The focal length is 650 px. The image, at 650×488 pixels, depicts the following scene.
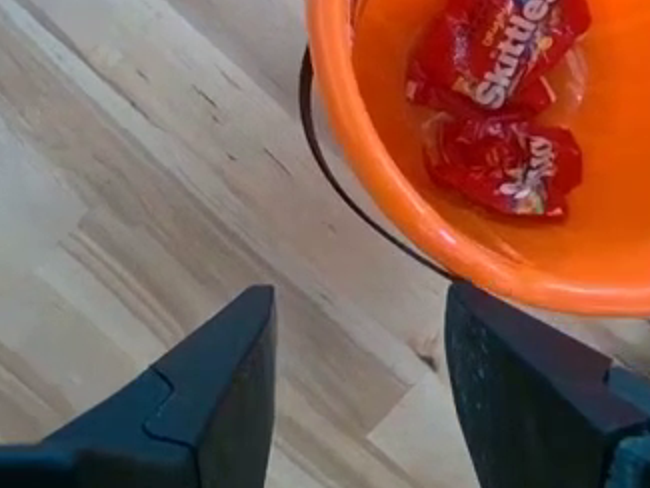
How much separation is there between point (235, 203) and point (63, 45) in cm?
10.8

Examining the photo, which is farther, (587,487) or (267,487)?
(267,487)

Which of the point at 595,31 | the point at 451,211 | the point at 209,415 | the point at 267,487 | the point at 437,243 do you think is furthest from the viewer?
the point at 267,487

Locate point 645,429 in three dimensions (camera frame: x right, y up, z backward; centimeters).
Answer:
(3.0, -1.7, -6.3)

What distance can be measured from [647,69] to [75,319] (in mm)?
274

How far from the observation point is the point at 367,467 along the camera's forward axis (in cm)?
31.8

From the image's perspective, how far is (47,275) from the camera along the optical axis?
0.982ft

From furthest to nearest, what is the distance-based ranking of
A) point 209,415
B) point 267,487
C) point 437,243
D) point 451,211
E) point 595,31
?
point 267,487 → point 595,31 → point 451,211 → point 437,243 → point 209,415

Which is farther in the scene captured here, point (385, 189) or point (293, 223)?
point (293, 223)

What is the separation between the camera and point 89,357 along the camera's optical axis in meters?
0.305

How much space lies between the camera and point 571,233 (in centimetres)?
22.9

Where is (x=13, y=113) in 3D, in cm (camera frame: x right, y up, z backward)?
(-14.4, 6.1, -29.1)

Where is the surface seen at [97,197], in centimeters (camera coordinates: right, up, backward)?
(-10.6, 2.2, -29.7)

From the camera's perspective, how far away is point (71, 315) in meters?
0.302

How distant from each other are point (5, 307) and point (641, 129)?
291mm

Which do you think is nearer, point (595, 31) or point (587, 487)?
point (587, 487)

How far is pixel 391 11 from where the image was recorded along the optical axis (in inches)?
10.91

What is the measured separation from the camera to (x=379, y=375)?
0.314 metres

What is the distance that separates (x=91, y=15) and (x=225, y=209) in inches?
4.28

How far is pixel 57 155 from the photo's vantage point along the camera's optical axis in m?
0.294

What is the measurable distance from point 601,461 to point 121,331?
0.890ft

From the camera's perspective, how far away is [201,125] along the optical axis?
0.974 ft

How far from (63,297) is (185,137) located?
0.094 meters
